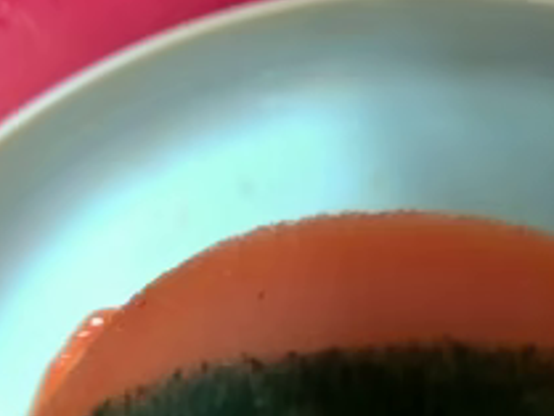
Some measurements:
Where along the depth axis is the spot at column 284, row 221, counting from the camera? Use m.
0.132 m
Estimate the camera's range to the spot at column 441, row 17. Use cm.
12.8 cm
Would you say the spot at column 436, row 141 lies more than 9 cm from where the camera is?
Yes
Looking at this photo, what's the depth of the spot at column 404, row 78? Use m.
0.130 m
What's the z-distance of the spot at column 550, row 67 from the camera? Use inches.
5.1 in
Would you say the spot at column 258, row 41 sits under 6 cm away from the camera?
No
